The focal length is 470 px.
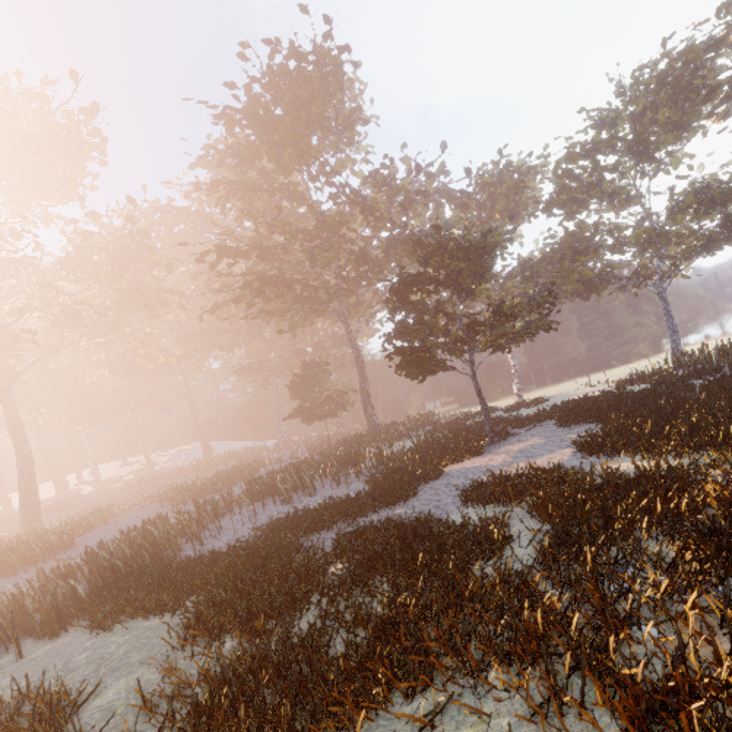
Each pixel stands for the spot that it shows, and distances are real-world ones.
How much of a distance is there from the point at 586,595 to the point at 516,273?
33.0 meters

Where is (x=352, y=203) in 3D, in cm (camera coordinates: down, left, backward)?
(-945, 71, -2795)

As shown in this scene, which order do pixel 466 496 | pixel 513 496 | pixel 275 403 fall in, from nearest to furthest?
pixel 513 496 < pixel 466 496 < pixel 275 403

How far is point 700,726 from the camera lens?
3335mm

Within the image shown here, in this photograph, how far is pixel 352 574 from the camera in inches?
315

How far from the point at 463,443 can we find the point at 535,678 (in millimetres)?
14077

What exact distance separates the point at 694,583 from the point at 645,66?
33.9 m

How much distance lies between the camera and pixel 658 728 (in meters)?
3.44

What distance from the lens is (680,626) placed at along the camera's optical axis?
4.53 metres

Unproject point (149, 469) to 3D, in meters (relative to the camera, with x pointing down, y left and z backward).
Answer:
(14.38, 29.52, -64.82)

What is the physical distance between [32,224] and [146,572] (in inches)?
1540

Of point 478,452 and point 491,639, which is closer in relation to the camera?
point 491,639

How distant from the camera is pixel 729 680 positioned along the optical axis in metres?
3.44

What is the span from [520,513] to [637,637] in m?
4.94

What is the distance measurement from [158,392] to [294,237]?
45.2 meters

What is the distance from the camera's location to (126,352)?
1959 inches

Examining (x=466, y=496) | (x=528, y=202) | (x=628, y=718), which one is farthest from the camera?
(x=528, y=202)

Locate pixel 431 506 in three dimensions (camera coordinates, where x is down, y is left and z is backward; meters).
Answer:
(3.65, -1.72, -11.90)

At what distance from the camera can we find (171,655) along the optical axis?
25.1ft

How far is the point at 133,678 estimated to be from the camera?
23.7ft

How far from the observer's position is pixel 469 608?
219 inches

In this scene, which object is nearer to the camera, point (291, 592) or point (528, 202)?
point (291, 592)

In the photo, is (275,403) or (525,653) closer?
(525,653)
